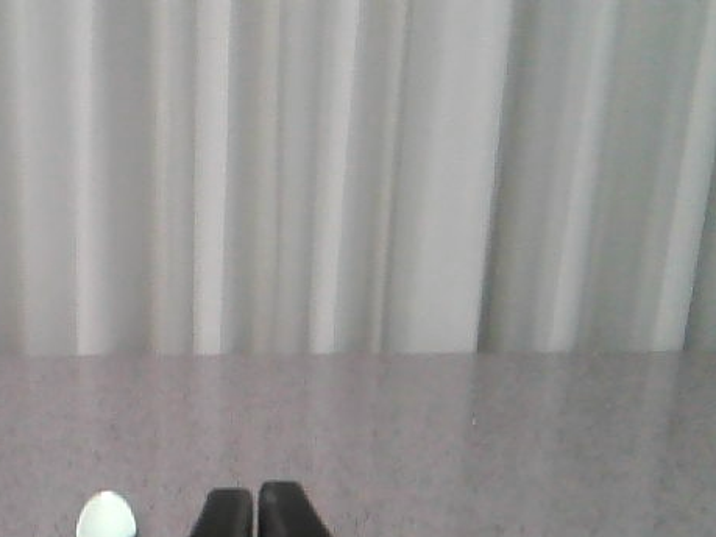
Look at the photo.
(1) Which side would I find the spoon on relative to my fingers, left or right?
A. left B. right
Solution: A
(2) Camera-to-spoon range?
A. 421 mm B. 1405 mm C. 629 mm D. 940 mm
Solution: A
